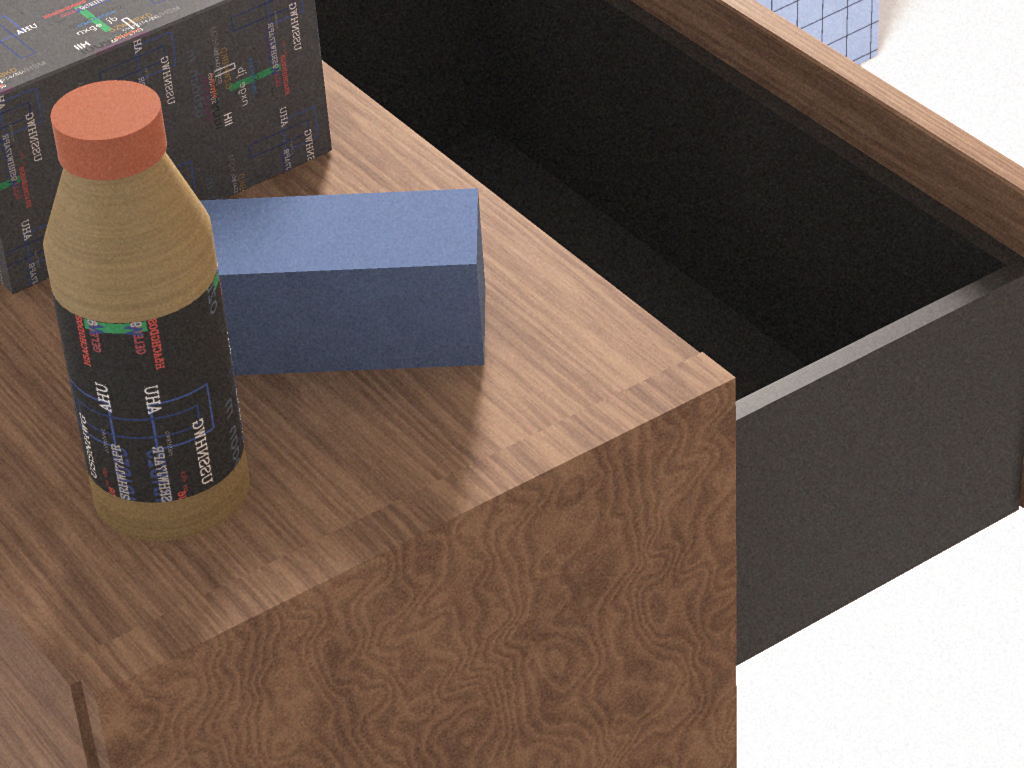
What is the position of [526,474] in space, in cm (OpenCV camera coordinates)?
(0.4, 2.7, 81.7)

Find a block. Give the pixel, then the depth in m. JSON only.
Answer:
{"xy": [351, 280], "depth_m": 0.841}

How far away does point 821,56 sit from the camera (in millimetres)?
1030

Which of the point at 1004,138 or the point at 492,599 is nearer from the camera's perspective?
the point at 492,599

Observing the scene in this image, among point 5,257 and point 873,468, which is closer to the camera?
point 5,257

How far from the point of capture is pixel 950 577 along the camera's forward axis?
9.373ft

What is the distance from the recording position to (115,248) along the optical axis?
74.2cm

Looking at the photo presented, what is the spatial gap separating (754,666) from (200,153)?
6.277 ft

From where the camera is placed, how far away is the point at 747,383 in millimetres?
1097

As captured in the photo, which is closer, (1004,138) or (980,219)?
(980,219)

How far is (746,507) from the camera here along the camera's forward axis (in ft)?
3.056

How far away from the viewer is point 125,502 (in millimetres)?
797

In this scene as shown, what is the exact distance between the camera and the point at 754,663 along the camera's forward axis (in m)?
2.772

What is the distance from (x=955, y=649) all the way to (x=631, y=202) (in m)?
1.687

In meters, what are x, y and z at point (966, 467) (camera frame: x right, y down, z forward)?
(0.167, 0.031, 0.998)

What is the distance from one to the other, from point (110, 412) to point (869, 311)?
37.6 cm

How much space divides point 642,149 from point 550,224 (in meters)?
0.066

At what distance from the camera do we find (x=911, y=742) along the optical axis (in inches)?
105.28
